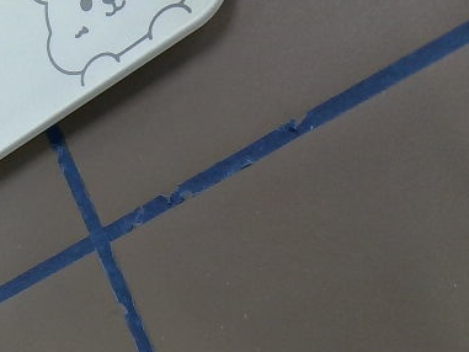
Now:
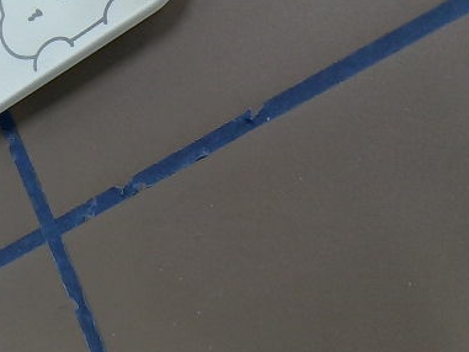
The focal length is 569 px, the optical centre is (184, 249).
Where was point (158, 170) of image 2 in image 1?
[203, 179]
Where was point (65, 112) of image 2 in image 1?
[112, 125]
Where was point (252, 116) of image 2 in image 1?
[296, 125]
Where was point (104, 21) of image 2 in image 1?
[149, 37]
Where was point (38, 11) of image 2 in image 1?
[85, 28]
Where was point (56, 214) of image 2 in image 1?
[104, 223]
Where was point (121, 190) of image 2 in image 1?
[168, 198]
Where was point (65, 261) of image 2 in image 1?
[114, 268]
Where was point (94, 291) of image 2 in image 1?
[142, 296]
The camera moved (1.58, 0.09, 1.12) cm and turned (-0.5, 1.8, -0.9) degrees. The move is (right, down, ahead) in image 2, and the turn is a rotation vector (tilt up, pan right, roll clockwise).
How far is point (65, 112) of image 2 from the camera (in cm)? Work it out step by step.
Match in image 1: (112, 125)
Lens distortion: small
Corrected for the turn = (112, 125) rotated by (0.5, -1.8, 0.9) degrees = (96, 118)
Shift in x = 96 - 65 = 31 px
Pixels from centre = 96 - 184 = -88 px
Depth = (focal length · move right - pixels from centre · move ahead) / shift = (569 · 1.58 - (-88) · 1.12) / 31 = (899.02 - (-98.56)) / 31 = 997.58 / 31 = 32.2 cm
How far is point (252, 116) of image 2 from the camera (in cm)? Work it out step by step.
Match in image 1: (296, 125)
Lens distortion: small
Corrected for the turn = (296, 125) rotated by (0.5, -1.8, 0.9) degrees = (280, 122)
Shift in x = 280 - 252 = 28 px
Pixels from centre = 280 - 184 = 96 px
Depth = (focal length · move right - pixels from centre · move ahead) / shift = (569 · 1.58 - 96 · 1.12) / 28 = (899.02 - 107.52) / 28 = 791.5 / 28 = 28.3 cm
